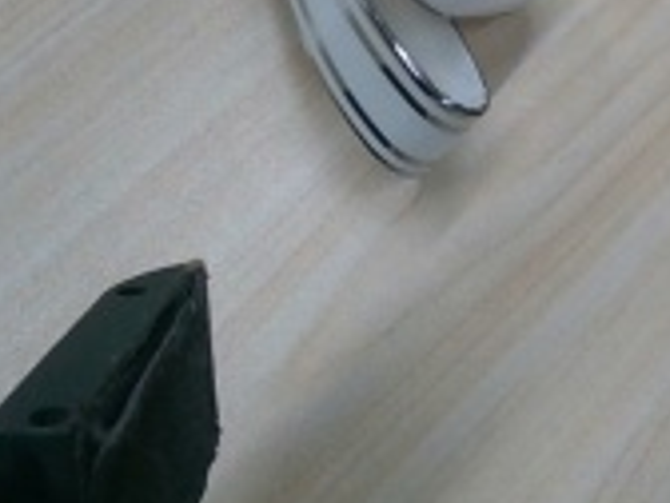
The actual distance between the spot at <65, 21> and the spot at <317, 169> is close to 5 cm.
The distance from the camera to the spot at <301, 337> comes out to 14 cm.
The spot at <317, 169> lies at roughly 15 cm from the camera.
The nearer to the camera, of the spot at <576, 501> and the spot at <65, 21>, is the spot at <576, 501>.
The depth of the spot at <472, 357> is 14 cm.
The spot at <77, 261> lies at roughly 15 cm from the camera.
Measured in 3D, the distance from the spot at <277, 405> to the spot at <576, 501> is 5 cm.
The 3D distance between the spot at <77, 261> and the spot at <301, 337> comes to 4 cm.
